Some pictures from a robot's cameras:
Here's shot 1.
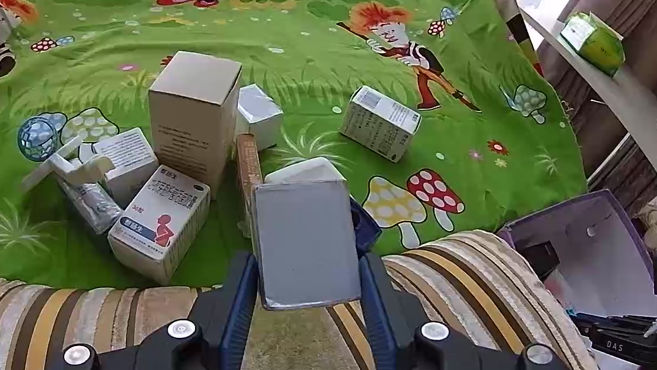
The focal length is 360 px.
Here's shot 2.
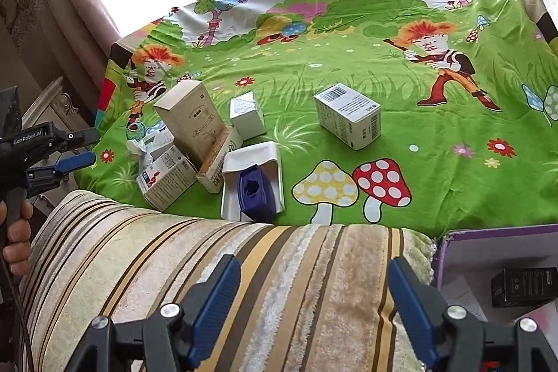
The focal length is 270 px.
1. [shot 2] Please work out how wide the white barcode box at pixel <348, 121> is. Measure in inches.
2.2
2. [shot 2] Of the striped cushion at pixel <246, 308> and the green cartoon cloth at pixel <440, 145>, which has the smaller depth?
striped cushion
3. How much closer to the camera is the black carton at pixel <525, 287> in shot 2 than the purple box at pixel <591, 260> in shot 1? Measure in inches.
9.3
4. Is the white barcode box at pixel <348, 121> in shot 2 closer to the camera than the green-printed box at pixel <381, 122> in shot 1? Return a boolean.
True
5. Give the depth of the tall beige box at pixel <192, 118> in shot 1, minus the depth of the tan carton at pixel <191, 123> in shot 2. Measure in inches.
-1.9
